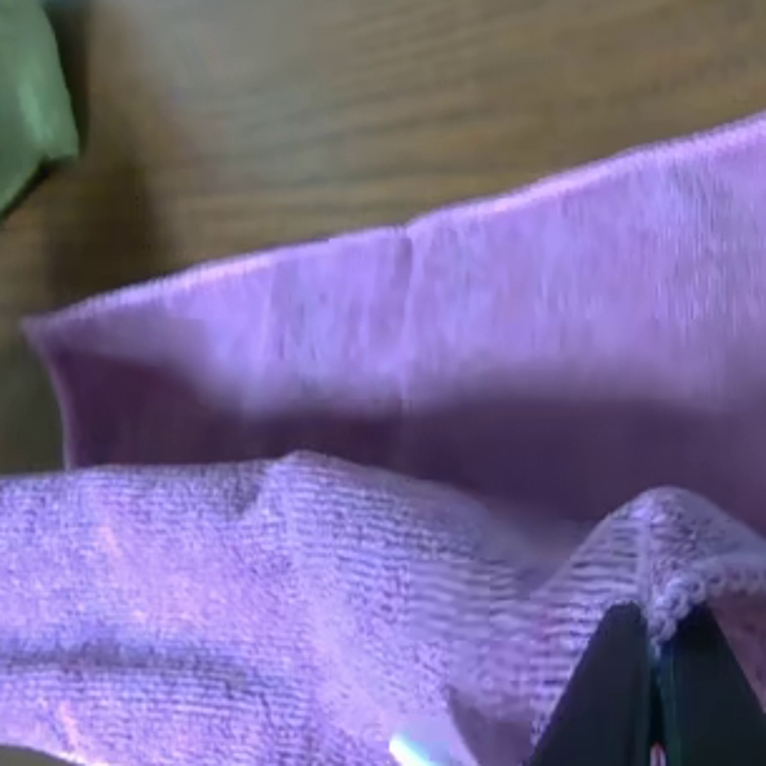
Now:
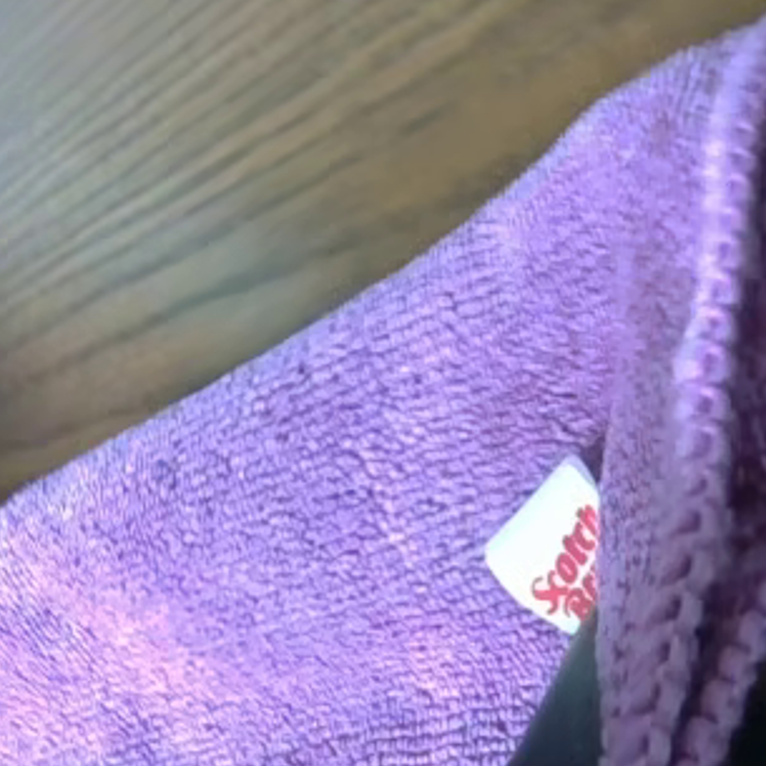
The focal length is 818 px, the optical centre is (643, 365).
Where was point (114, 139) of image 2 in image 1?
[386, 6]
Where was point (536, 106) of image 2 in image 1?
[679, 58]
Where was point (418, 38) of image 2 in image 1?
[617, 1]
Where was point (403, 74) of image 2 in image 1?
[603, 19]
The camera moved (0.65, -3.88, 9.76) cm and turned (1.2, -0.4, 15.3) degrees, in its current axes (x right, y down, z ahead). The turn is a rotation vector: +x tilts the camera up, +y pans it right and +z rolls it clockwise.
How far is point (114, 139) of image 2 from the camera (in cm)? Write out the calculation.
Same point in image 1: (386, 6)
Lens distortion: small
With the camera's turn undone = (386, 6) rotated by (-1.2, 0.4, -15.3) degrees = (312, 106)
Shift in x = 312 - 114 = 198 px
Pixels from centre = 312 - 643 = -331 px
Depth = (focal length · move right - pixels from centre · move ahead) / shift = (818 · 0.65 - (-331) · 9.76) / 198 = (531.7 - (-3230.56)) / 198 = 3762.26 / 198 = 19.0 cm
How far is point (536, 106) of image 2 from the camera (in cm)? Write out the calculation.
Same point in image 1: (679, 58)
Lens distortion: small
With the camera's turn undone = (679, 58) rotated by (-1.2, 0.4, -15.3) degrees = (605, 78)
Shift in x = 605 - 536 = 69 px
Pixels from centre = 605 - 643 = -38 px
Depth = (focal length · move right - pixels from centre · move ahead) / shift = (818 · 0.65 - (-38) · 9.76) / 69 = (531.7 - (-370.88)) / 69 = 902.58 / 69 = 13.1 cm
